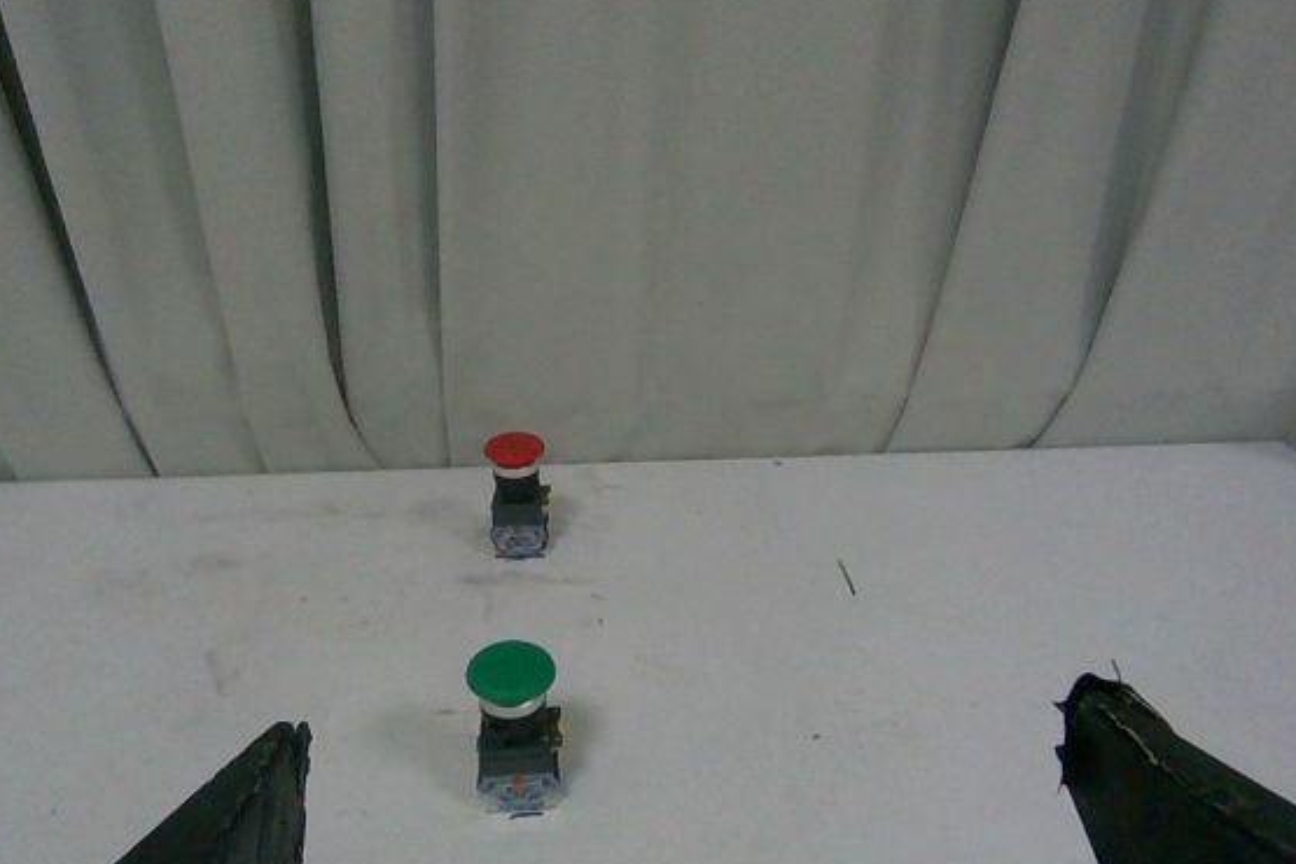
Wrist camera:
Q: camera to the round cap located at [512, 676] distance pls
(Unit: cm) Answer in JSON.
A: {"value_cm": 39.3}
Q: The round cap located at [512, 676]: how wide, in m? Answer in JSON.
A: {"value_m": 0.036}
